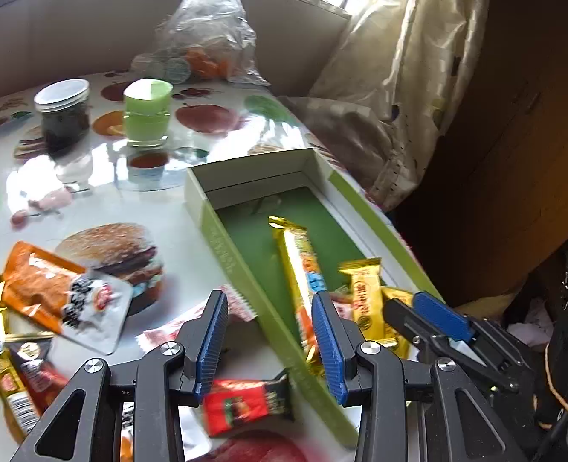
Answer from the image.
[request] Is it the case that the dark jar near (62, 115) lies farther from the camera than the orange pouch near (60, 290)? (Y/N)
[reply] Y
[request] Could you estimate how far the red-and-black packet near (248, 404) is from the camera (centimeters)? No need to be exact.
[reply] Approx. 13 centimeters
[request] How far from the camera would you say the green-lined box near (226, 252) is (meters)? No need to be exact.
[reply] Approx. 0.18 meters
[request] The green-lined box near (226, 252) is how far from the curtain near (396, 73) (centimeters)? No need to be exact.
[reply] Approx. 56 centimeters
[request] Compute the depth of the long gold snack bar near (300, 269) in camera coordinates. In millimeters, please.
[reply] Approx. 190 millimeters
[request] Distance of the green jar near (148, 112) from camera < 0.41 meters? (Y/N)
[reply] Y
